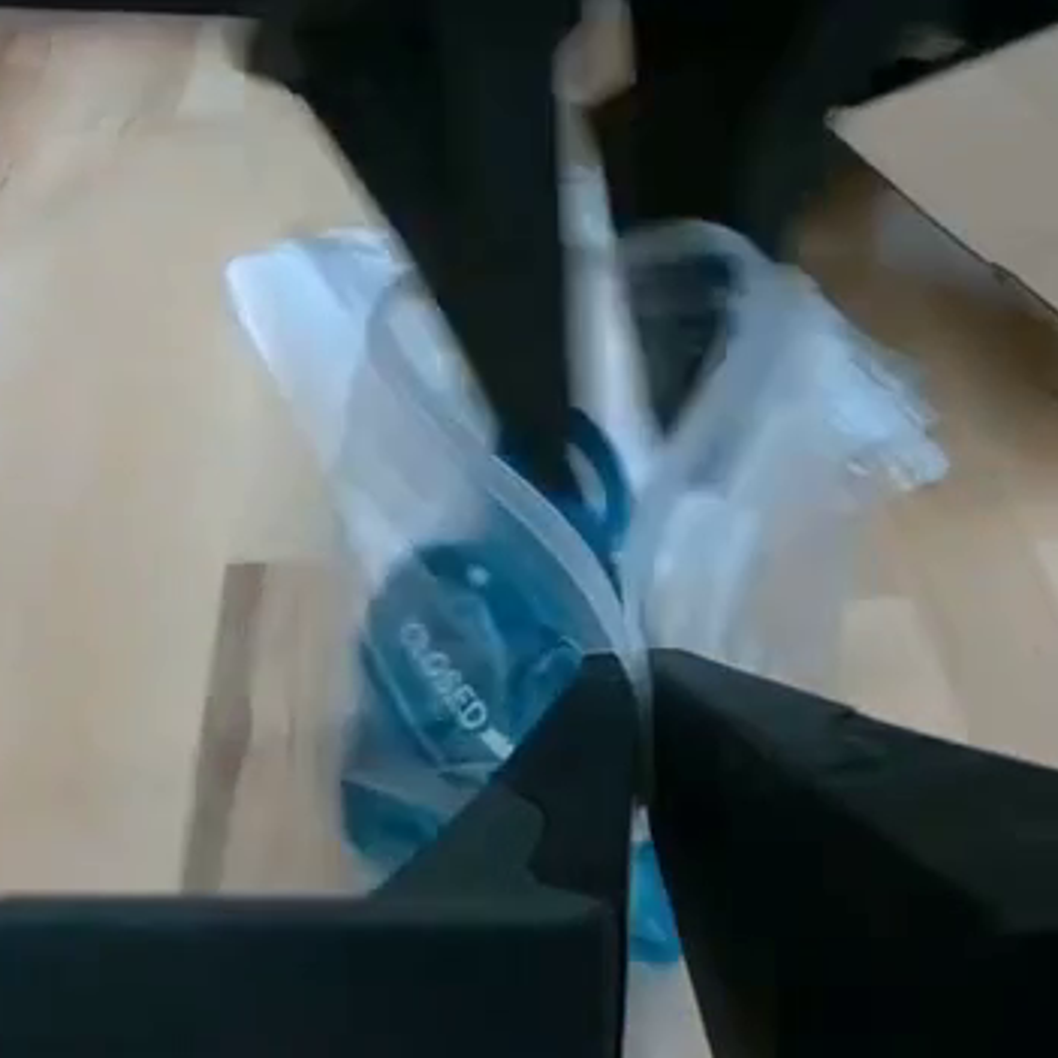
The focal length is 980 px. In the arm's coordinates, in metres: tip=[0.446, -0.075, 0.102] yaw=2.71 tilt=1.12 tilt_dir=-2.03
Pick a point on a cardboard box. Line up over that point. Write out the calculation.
Cardboard box: pixel (1032, 143)
Spot straight below the gripper: (562, 1000)
Error right in the picture ≈ 0.163 m
Error up in the picture ≈ 0.268 m
Picture right, in the arm's axes = (cos(yaw), sin(yaw)) = (cos(2.71), sin(2.71)) = (-0.908, 0.418)
Picture up, in the arm's axes = (-sin(yaw), cos(yaw)) = (-0.418, -0.908)
Move = error right × picture right + error up × picture up = 0.163 × (-0.908, 0.418) + 0.268 × (-0.418, -0.908) = (-0.260, -0.175) m
Target = tip + move = (0.446, -0.075) + (-0.260, -0.175) = (0.186, -0.250) m
Distance to move = √((-0.260)² + (-0.175)²) = 0.313 m
Already lined up (within 0.02 m)? 0.313 ≥ 0.02, so no
